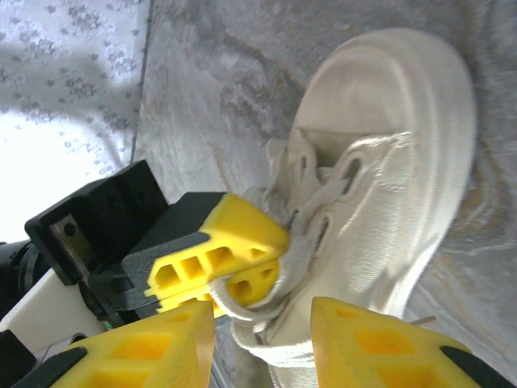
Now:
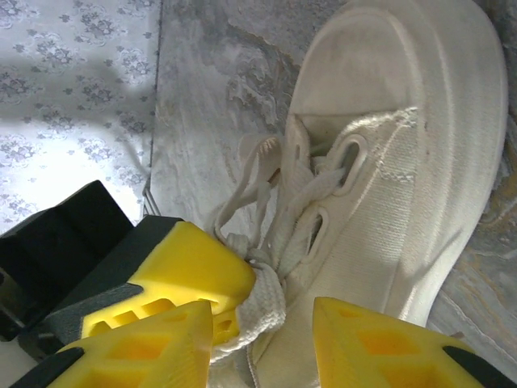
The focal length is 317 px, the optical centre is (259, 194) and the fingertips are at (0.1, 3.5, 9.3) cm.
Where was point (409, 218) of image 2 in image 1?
[399, 221]
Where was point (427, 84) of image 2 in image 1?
[418, 114]
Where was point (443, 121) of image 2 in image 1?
[429, 144]
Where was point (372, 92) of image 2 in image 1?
[374, 117]
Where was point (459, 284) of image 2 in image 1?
[432, 276]
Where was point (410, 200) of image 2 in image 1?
[401, 206]
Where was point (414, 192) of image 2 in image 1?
[405, 200]
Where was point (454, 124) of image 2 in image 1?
[437, 147]
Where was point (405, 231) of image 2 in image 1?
[396, 231]
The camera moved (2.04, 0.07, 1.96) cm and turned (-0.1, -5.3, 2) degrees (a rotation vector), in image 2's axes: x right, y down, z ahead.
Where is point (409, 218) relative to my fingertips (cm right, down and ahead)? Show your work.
In image 1: (399, 221)
Lens distortion: small
With the camera's turn undone = (399, 221) rotated by (0.1, 5.3, -2) degrees = (437, 216)
Disparity in x = 437 - 409 = 28 px
Pixels from centre = 437 - 259 = 178 px
Depth = (focal length · move right - pixels from centre · move ahead) / disparity = (317 · 2.04 - 178 · 1.96) / 28 = (646.68 - 348.88) / 28 = 297.8 / 28 = 10.6 cm
Right of the camera = (x - centre x) · depth / focal length = (409 - 259) · 10.6 / 317 = 5.0 cm
Down from the camera = (y - centre y) · depth / focal length = (218 - 194) · 10.6 / 317 = 0.8 cm
From the fingertips = (right, down, depth) - fingertips = (5.0, 0.8, 10.6) - (0.1, 3.5, 9.3) = (4.9, -2.7, 1.3) cm
Would the fingertips close on that exact spot? no
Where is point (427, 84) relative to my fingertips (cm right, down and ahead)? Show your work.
In image 1: (418, 114)
Lens distortion: small
With the camera's turn undone = (418, 114) rotated by (0.1, 5.3, -2) degrees = (454, 103)
Disparity in x = 454 - 427 = 27 px
Pixels from centre = 454 - 259 = 195 px
Depth = (focal length · move right - pixels from centre · move ahead) / disparity = (317 · 2.04 - 195 · 1.96) / 27 = (646.68 - 382.2) / 27 = 264.48 / 27 = 9.8 cm
Right of the camera = (x - centre x) · depth / focal length = (427 - 259) · 9.8 / 317 = 5.2 cm
Down from the camera = (y - centre y) · depth / focal length = (84 - 194) · 9.8 / 317 = -3.4 cm
From the fingertips = (right, down, depth) - fingertips = (5.2, -3.4, 9.8) - (0.1, 3.5, 9.3) = (5.1, -6.9, 0.5) cm
Would the fingertips close on that exact spot? no
